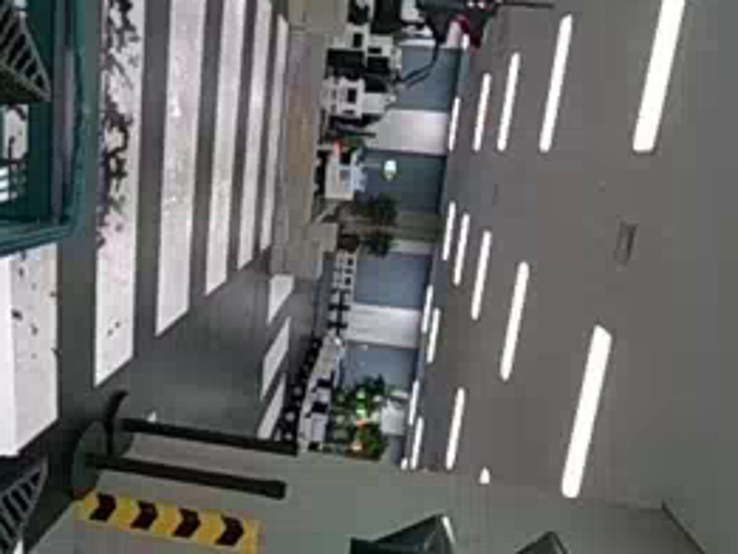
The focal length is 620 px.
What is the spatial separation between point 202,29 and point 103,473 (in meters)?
2.442

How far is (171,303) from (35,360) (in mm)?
1415

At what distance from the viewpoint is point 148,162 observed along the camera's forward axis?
2.856 m

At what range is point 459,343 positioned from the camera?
9684 mm

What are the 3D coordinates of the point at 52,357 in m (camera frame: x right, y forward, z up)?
(-1.179, 2.138, -0.302)

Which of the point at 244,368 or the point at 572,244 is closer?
the point at 572,244

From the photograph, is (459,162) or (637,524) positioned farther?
(459,162)

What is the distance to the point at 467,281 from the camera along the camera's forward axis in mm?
9743

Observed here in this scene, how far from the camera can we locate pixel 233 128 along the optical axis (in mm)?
4356

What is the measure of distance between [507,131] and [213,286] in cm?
527.7

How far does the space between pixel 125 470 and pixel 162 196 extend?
1.397m

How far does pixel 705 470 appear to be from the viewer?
2951 mm

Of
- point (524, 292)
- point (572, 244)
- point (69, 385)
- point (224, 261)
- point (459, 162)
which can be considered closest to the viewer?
point (69, 385)

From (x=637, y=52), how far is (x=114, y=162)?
3606mm

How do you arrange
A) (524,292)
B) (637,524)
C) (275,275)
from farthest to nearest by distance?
(275,275) > (524,292) > (637,524)

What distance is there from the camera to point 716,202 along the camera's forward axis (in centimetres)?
318.1

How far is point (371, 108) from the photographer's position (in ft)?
31.756

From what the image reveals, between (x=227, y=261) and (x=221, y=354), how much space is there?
78.7 cm

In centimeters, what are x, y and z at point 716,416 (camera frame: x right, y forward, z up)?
(150.7, 293.0, -61.7)

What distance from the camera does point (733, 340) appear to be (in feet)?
9.475

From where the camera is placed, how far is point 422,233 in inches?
563.57

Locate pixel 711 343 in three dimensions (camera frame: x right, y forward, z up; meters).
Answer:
(1.540, 3.044, -0.304)

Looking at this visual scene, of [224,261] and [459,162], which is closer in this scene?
[224,261]
